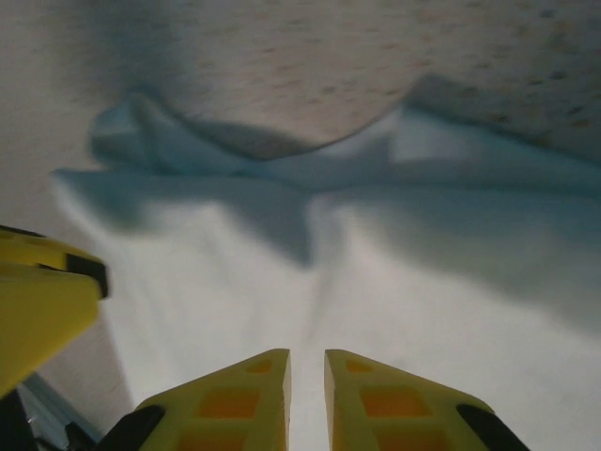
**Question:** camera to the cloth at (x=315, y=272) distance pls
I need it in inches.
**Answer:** 5 in

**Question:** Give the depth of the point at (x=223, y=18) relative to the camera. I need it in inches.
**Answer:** 6 in

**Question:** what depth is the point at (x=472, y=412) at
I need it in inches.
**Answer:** 2 in

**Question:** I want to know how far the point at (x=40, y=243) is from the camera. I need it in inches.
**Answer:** 5 in

